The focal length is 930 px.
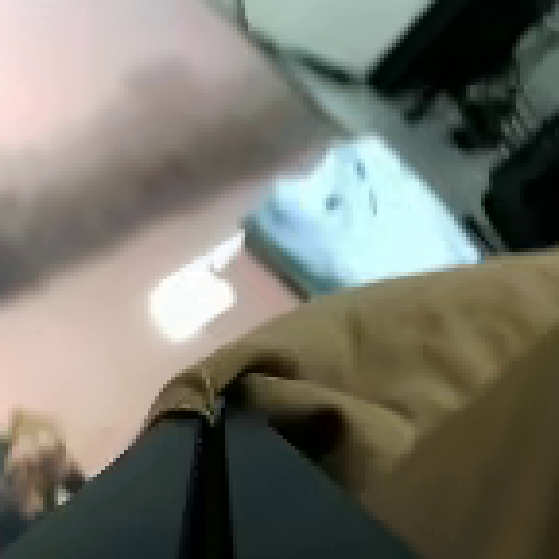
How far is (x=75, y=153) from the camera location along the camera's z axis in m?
0.859

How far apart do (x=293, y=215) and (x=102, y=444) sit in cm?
31.4

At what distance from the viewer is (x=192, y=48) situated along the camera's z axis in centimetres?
106.2

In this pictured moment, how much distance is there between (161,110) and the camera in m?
0.967

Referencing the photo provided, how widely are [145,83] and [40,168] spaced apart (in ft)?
0.662

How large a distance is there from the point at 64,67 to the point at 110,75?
0.176 ft

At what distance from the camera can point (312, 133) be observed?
1.099 m

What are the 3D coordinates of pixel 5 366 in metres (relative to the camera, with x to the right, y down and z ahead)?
(-0.206, 0.066, 0.690)

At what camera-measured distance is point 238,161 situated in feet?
3.252

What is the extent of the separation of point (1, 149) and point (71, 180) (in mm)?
68

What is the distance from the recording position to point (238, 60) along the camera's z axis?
1.102 metres

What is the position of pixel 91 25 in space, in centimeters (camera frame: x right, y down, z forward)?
(-20.0, -27.1, 98.2)

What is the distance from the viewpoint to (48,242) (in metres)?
0.780

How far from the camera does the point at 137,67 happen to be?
0.985 metres

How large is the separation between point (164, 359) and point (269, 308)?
0.467ft

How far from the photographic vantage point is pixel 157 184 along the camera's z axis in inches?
35.40

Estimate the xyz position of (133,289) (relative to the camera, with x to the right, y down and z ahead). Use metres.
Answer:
(-0.127, 0.008, 0.806)

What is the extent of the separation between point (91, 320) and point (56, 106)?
24.0cm
